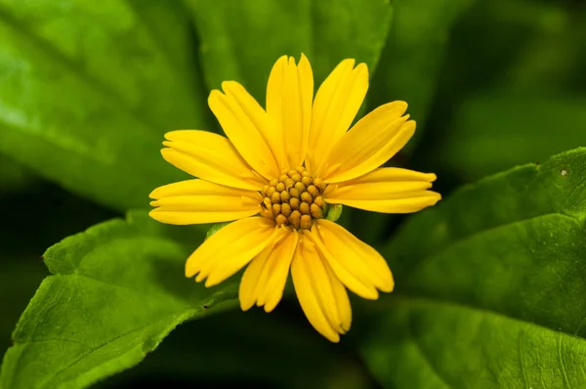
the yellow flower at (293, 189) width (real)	2.8cm.
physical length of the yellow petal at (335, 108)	1.2cm.
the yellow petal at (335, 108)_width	0.4cm.
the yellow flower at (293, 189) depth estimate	10.9cm.
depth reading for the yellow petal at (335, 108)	10.7cm.
